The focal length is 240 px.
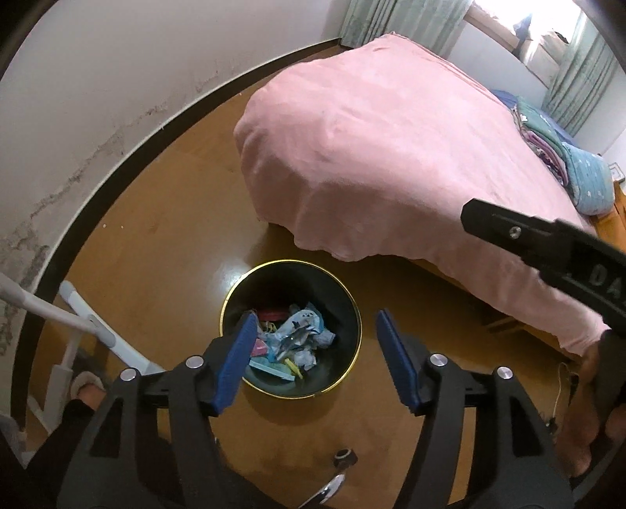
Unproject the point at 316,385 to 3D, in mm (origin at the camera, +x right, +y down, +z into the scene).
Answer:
(5, 249, 411)

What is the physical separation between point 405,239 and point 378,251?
0.061 metres

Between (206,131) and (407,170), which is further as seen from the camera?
(206,131)

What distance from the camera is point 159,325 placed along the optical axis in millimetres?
530

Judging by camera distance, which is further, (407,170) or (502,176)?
(502,176)

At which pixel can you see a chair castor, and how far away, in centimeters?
(346, 457), 45.1 centimeters

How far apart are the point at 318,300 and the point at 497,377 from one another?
46.1 cm

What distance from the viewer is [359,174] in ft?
1.121

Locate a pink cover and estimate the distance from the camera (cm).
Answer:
(392, 156), 34.7 cm

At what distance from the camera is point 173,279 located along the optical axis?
0.593 m

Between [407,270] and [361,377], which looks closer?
[361,377]

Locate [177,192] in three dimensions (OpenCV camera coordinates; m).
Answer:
(-0.468, -0.213, 0.712)

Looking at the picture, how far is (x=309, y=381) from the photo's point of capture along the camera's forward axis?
0.460 metres

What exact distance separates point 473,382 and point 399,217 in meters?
0.331

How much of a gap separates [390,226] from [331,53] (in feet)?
7.312

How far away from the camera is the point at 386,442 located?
0.515 m

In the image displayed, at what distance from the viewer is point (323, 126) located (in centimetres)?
35.4

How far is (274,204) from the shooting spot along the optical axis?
47.6 centimetres

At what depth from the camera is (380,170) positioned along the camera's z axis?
338mm
